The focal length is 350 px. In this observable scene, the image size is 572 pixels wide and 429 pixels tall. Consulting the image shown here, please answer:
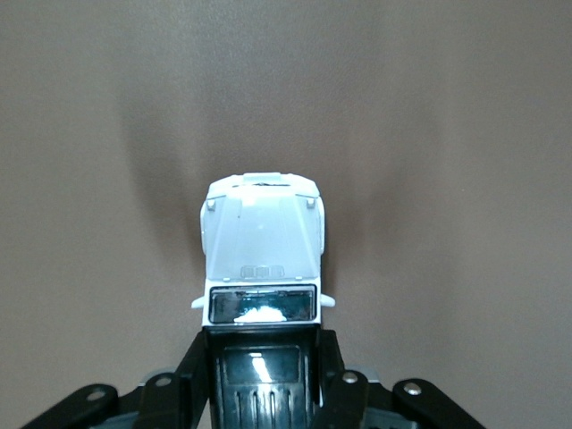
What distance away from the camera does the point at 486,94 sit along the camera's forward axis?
160 mm

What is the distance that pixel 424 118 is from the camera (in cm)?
16.1

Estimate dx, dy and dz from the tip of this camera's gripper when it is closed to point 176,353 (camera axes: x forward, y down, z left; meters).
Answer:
(0.019, 0.010, 0.049)

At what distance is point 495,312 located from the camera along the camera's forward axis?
18.7 centimetres

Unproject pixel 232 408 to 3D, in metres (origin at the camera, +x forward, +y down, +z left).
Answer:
(0.133, 0.074, 0.022)

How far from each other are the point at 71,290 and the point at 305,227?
0.124 meters

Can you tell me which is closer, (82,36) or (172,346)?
(82,36)

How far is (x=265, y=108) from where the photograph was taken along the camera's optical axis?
0.515 feet

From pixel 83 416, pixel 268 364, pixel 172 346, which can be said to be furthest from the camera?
pixel 172 346

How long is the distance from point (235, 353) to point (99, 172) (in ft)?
0.338

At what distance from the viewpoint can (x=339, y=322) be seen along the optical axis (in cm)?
18.3

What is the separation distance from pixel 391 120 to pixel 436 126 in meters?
0.022

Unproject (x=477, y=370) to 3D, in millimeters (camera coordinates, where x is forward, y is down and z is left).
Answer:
(194, 86, -107)

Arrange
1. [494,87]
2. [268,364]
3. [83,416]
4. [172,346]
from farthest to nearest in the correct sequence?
[172,346]
[494,87]
[268,364]
[83,416]

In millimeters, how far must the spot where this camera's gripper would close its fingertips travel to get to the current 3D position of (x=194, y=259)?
56

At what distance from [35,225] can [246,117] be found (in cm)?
11.3

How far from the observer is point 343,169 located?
165 millimetres

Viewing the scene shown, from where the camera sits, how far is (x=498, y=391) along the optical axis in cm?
19.8

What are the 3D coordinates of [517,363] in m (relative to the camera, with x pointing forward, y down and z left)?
(0.195, 0.082, -0.130)

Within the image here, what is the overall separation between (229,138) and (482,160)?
12.2cm

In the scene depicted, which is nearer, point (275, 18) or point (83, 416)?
point (83, 416)

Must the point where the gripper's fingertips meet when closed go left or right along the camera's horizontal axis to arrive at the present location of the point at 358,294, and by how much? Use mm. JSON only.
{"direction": "right", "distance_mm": 47}

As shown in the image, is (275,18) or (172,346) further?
(172,346)

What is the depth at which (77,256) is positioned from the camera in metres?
0.168

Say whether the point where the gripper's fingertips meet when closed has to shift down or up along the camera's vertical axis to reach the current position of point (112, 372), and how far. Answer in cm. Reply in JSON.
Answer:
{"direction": "down", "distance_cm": 2.0}

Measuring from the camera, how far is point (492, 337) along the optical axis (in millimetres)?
190

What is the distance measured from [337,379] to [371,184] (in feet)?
0.298
